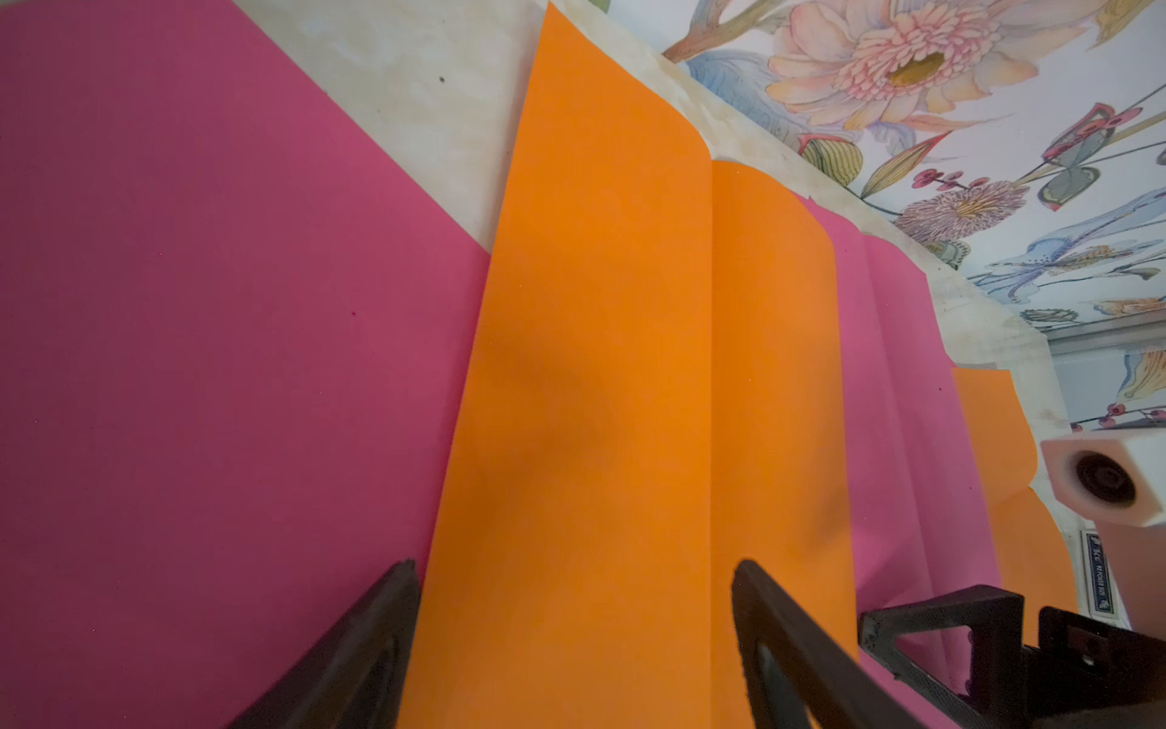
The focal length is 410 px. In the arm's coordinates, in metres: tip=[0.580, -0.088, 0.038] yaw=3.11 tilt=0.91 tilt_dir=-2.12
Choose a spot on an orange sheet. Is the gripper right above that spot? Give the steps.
Orange sheet: at (1034, 557)
Spot straight below the gripper: (539, 572)
Offset right in the image ~ 0.446 m
Offset up in the image ~ -0.034 m, ignoring height (the point only appears above the landing spot because of the viewpoint)
Image right, in the arm's axes = (cos(yaw), sin(yaw)) = (cos(3.11), sin(3.11)) = (-1.000, 0.032)
Image up, in the arm's axes = (-sin(yaw), cos(yaw)) = (-0.032, -1.000)
Move = offset right * image right + offset up * image up = 0.446 * (-1.000, 0.032) + (-0.034) * (-0.032, -1.000) = (-0.445, 0.048) m
Goal = tip + move = (0.580, -0.088) + (-0.445, 0.048) = (0.135, -0.040) m
Length of the move = sqrt((-0.445)**2 + 0.048**2) = 0.448 m
Lined up (within 0.02 m)? 0.448 >= 0.02, so no
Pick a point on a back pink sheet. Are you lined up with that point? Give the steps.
Back pink sheet: at (240, 284)
Spot straight below the gripper: (539, 572)
Offset right in the image ~ -0.076 m
Offset up in the image ~ 0.062 m
Image right, in the arm's axes = (cos(yaw), sin(yaw)) = (cos(3.11), sin(3.11)) = (-1.000, 0.032)
Image up, in the arm's axes = (-sin(yaw), cos(yaw)) = (-0.032, -1.000)
Move = offset right * image right + offset up * image up = -0.076 * (-1.000, 0.032) + 0.062 * (-0.032, -1.000) = (0.074, -0.064) m
Goal = tip + move = (0.580, -0.088) + (0.074, -0.064) = (0.654, -0.152) m
Length of the move = sqrt(0.074**2 + (-0.064)**2) = 0.098 m
Lined up (within 0.02 m)? 0.098 >= 0.02, so no
